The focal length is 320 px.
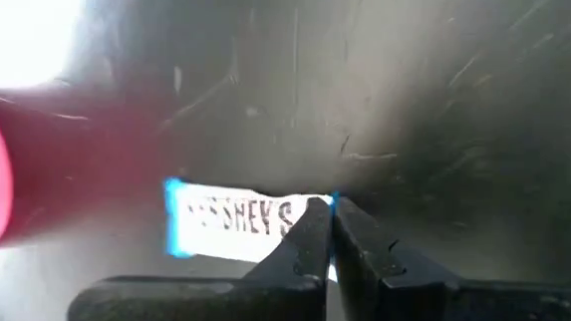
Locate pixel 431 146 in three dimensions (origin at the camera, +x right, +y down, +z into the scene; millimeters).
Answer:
(50, -5, 109)

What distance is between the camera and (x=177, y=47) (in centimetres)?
14.1

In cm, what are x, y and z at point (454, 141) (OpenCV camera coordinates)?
(5.7, -0.6, 10.7)

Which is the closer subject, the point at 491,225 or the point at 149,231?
the point at 491,225

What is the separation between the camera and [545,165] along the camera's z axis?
0.324ft

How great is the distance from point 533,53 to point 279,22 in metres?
0.085

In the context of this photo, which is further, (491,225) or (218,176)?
(218,176)

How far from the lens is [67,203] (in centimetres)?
17.6

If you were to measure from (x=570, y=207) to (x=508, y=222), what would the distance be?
0.056ft

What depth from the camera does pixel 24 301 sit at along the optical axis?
0.652 feet

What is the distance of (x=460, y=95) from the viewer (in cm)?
10.5

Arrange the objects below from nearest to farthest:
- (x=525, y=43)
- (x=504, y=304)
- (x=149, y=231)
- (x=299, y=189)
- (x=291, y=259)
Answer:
(x=504, y=304) → (x=291, y=259) → (x=525, y=43) → (x=299, y=189) → (x=149, y=231)

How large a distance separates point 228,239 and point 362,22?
10.2 centimetres

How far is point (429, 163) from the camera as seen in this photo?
0.362ft

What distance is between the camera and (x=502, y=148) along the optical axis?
4.02 inches

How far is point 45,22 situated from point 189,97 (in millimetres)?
99

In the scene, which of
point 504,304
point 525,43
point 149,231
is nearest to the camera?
point 504,304

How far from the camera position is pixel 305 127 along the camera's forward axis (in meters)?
0.124

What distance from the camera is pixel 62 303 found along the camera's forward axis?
0.187 meters

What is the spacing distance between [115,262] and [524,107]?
0.626 feet

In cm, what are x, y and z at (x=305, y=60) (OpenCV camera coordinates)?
(0.8, -3.8, 12.2)

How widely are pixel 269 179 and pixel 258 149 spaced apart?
0.013 metres

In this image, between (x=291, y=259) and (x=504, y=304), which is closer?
(x=504, y=304)
